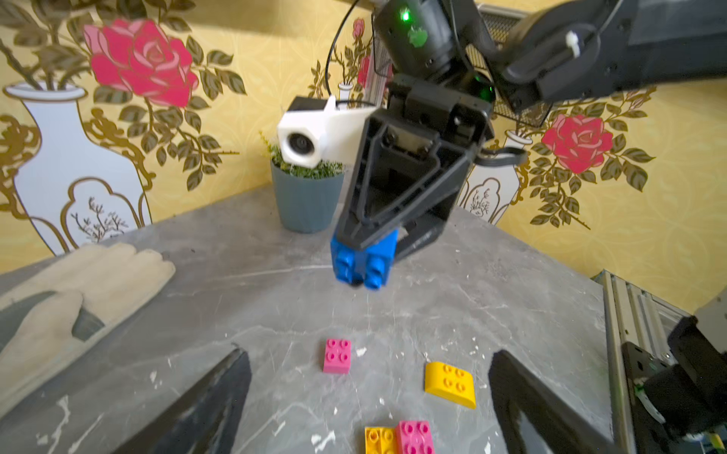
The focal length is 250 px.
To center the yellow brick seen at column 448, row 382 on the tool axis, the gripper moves 4.0 inches right and 8.6 inches down.
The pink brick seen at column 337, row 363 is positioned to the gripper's left.
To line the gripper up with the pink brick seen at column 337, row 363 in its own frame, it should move 1.3 inches left and 7.6 inches down.
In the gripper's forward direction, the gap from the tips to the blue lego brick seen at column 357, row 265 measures 2.4 inches.
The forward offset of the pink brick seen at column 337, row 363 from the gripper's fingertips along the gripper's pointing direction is 5.4 inches.
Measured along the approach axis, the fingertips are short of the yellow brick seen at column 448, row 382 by 5.1 inches.
